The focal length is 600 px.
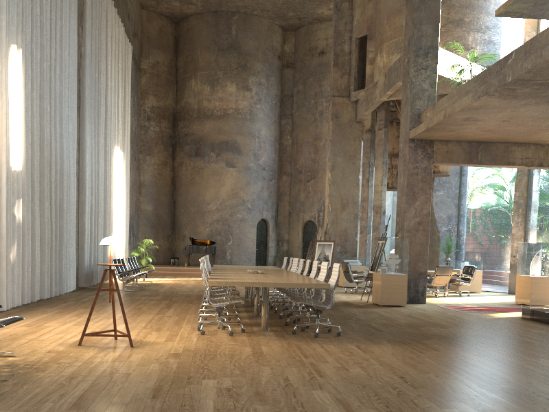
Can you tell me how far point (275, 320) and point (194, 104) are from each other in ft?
64.1

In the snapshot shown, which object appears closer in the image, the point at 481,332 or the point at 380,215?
the point at 481,332

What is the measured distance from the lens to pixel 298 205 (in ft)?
94.9

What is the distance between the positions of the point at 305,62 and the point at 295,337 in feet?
75.0

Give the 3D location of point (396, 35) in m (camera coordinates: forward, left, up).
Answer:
(18.55, -3.53, 4.88)

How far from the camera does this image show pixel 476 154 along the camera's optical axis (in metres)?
14.6

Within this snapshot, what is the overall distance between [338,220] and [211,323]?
13.5m

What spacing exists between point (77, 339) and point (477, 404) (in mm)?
4851

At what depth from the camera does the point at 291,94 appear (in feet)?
98.6

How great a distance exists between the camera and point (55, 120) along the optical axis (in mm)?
12903

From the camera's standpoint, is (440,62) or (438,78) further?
(438,78)

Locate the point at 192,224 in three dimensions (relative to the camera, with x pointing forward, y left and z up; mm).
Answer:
(27717, 3756, -873)

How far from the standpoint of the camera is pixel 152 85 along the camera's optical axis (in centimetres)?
2804

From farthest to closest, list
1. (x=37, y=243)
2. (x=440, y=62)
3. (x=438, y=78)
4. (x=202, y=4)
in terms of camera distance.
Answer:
(x=202, y=4) → (x=438, y=78) → (x=440, y=62) → (x=37, y=243)

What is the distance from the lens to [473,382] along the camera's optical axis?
5.53m

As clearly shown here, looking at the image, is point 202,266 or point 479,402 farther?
point 202,266

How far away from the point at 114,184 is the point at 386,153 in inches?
356

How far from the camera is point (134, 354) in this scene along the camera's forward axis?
6.39m

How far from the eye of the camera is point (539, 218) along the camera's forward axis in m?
32.9

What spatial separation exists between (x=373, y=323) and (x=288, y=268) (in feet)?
13.4

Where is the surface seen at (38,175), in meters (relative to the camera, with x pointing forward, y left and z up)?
(11.57, 4.49, 0.57)

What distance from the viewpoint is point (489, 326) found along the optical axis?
10081 mm

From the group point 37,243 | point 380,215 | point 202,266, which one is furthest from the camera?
point 380,215
